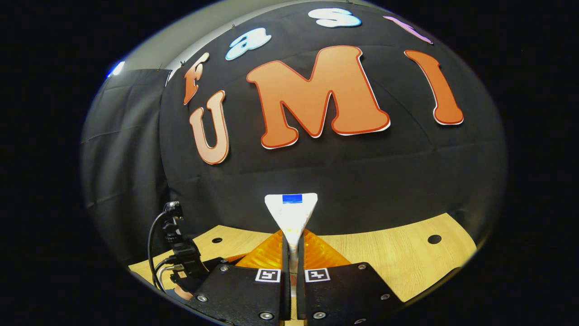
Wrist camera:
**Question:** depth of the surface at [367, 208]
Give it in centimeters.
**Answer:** 41.5 centimeters.

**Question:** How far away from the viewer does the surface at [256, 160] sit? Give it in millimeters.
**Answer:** 501 millimeters.

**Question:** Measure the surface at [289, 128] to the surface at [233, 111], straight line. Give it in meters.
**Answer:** 0.239 meters.

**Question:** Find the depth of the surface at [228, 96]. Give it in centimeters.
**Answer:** 46.0 centimeters.

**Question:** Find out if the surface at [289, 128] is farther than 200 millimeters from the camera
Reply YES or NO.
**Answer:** YES.

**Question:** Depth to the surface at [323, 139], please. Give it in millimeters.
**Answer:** 394 millimeters.

